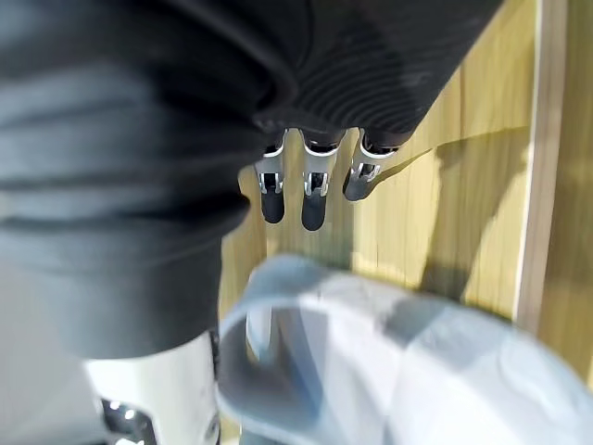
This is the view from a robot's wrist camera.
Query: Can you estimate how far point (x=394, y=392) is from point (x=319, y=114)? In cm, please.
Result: ~9.2 centimeters
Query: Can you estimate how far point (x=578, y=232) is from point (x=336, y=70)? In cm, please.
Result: ~12.2 centimeters
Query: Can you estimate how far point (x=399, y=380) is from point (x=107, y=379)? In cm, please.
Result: ~8.7 centimeters
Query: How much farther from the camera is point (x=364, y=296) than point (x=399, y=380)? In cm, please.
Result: Roughly 3.6 centimeters.
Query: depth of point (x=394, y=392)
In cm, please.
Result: About 9.5 centimeters.
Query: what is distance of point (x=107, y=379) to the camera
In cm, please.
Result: Around 4.8 centimeters.
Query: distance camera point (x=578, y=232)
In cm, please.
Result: That's 10.6 centimeters.
